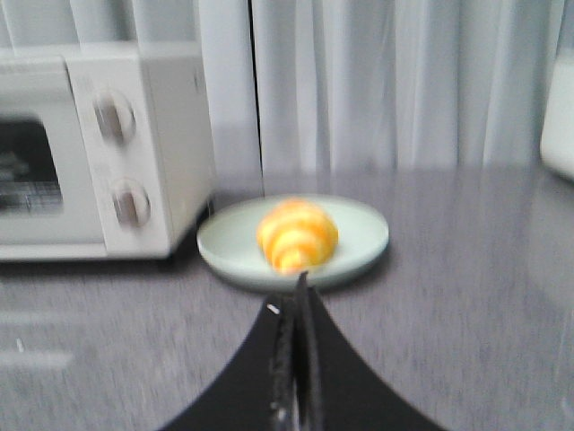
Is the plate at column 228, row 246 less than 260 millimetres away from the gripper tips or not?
no

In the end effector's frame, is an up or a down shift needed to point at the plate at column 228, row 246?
down

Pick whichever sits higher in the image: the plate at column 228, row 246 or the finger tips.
the plate at column 228, row 246

